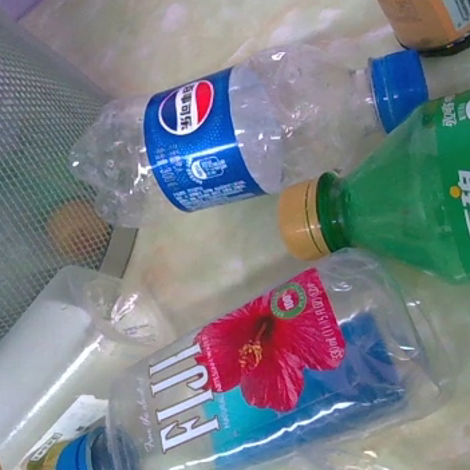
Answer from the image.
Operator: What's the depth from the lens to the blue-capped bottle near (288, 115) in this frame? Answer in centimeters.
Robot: It's about 19.9 centimeters away.
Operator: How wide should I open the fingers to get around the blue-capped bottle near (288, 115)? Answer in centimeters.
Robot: The blue-capped bottle near (288, 115): about 5.3 centimeters.
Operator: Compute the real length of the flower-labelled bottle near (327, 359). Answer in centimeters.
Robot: About 16.2 centimeters, I think.
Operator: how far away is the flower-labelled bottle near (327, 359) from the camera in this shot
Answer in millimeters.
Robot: The depth is 162 millimeters.
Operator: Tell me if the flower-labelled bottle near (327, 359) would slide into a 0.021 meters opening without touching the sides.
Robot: No.
